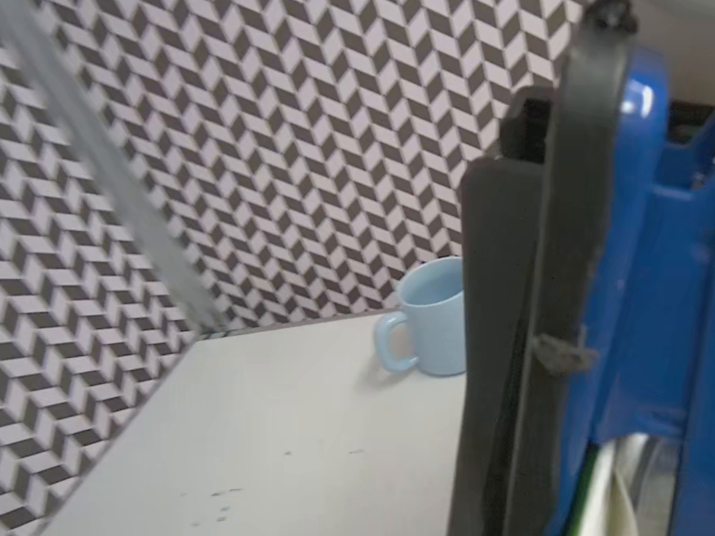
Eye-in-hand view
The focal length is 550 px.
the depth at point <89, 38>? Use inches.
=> The picture puts point <89, 38> at a depth of 29.5 inches.
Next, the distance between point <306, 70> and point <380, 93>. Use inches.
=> From point <306, 70> to point <380, 93> it is 3.4 inches.
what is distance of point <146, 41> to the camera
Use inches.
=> Point <146, 41> has a depth from the camera of 28.7 inches.
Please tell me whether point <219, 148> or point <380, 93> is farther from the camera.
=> When point <219, 148> and point <380, 93> are compared by camera distance, the farther is point <219, 148>.
